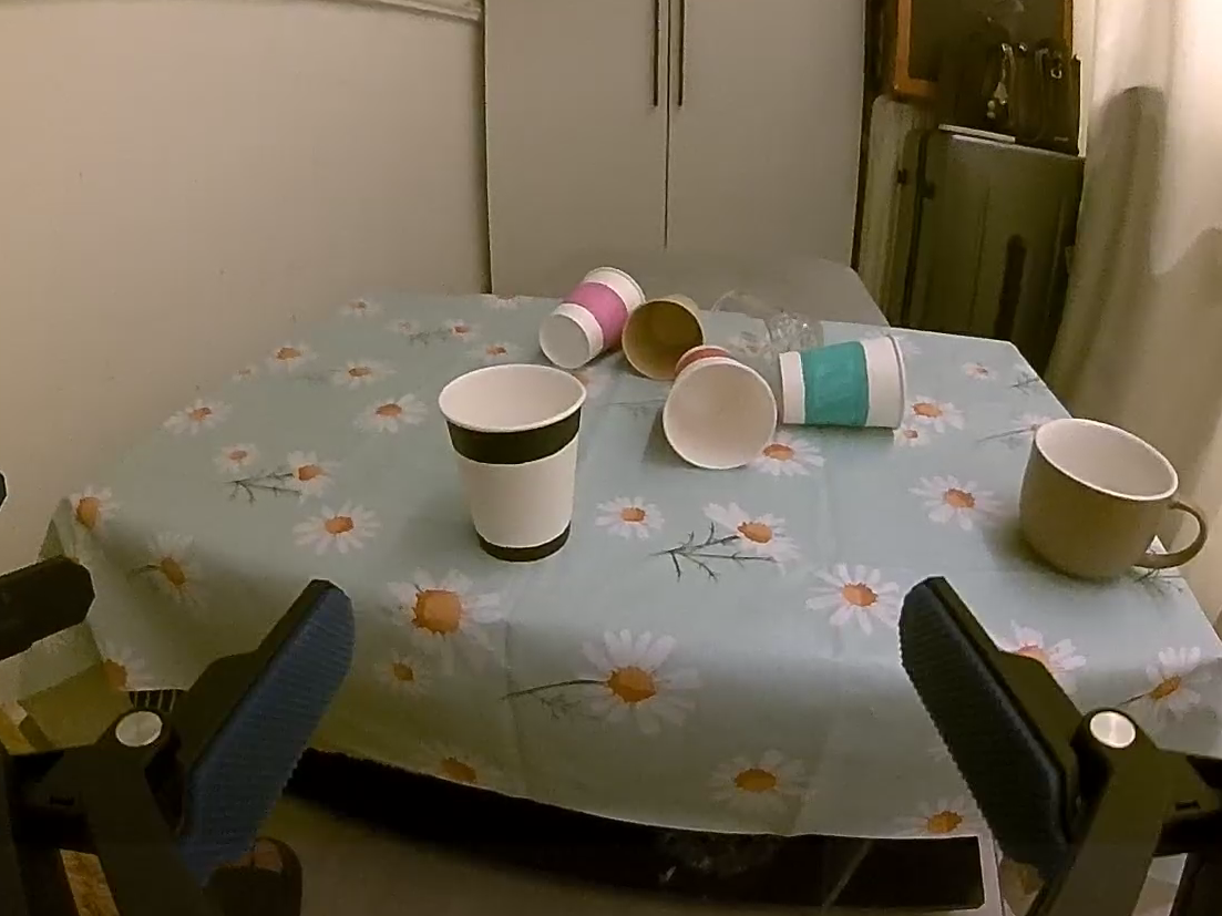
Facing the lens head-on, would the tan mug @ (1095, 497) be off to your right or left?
Left
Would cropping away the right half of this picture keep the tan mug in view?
No
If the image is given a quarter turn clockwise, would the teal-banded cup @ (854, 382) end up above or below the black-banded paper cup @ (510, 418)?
Below
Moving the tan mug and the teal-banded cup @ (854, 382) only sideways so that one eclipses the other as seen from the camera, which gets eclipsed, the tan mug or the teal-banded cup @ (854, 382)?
The teal-banded cup
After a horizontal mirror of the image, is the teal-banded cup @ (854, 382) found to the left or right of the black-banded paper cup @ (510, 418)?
Left
